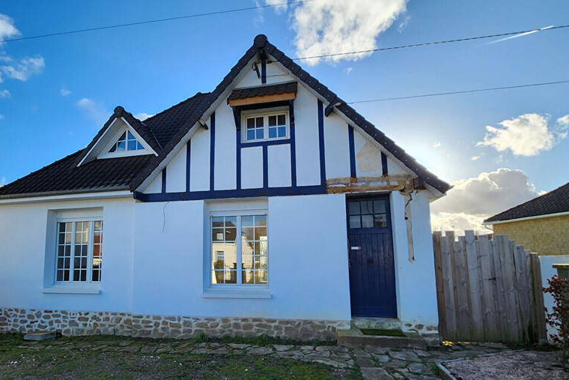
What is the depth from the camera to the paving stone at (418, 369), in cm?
460.5
